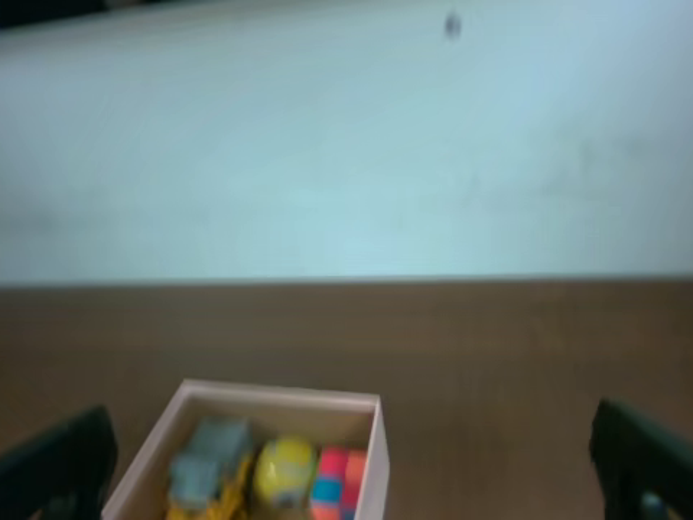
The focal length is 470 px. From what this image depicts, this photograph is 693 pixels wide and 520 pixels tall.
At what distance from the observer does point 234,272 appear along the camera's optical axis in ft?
2.436

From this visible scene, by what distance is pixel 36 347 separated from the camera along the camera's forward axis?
0.669 meters

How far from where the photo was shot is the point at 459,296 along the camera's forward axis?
2.087 ft

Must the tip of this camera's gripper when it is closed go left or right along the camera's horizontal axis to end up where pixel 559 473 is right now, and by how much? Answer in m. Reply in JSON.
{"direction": "right", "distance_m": 0.191}

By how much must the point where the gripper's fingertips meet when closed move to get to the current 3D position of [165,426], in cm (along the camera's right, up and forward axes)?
(-15.6, -11.0, 30.8)

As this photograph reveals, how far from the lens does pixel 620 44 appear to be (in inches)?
18.62

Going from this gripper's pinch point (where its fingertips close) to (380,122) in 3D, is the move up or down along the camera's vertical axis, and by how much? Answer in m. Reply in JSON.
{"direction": "up", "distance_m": 0.201}

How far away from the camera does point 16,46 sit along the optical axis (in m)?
0.596

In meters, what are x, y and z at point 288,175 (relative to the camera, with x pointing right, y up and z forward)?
(-0.079, 0.113, 0.628)

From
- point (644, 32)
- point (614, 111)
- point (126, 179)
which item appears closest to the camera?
point (644, 32)

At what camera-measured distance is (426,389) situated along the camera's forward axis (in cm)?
51.4

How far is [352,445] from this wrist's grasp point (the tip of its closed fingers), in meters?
0.358

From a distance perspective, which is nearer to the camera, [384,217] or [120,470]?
[120,470]

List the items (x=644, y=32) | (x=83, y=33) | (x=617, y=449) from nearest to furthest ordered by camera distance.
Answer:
(x=617, y=449) → (x=644, y=32) → (x=83, y=33)

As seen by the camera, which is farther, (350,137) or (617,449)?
(350,137)

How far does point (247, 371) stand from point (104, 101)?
1.332ft

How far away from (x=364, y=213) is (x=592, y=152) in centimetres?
28.4

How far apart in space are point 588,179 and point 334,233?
0.329 metres

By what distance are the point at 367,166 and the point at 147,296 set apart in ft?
1.340

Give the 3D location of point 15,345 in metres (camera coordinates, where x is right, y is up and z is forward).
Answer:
(-0.489, -0.127, 0.679)

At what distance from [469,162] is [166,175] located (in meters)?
0.418

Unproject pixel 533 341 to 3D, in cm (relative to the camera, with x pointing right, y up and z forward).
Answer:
(22.0, -9.6, 55.2)

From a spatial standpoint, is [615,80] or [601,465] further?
[615,80]

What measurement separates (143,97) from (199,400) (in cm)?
40.5

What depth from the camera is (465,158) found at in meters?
0.571

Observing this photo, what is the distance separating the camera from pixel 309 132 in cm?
58.8

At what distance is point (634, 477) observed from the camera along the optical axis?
0.081 meters
